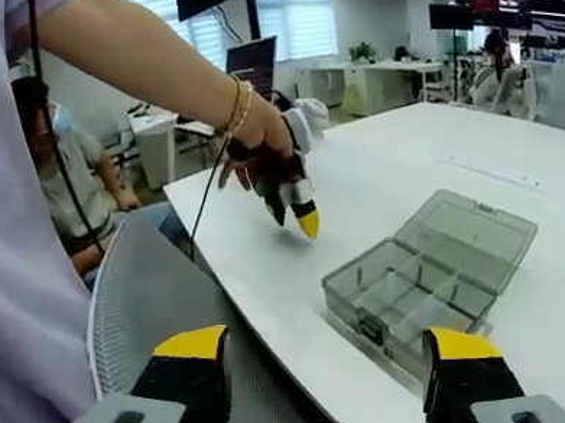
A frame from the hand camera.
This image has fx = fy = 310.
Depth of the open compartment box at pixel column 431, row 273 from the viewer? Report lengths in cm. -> 32.9 cm
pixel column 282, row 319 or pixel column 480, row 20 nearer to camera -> pixel column 282, row 319
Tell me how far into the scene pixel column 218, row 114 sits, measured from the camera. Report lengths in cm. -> 31.1 cm
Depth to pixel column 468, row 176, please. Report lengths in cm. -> 57.1 cm
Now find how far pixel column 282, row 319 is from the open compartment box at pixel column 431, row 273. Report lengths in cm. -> 18.7 cm
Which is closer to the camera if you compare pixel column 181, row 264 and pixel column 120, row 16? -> pixel column 120, row 16
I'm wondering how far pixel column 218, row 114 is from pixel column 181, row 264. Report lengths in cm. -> 19.2 cm
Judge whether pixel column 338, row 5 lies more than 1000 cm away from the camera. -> no
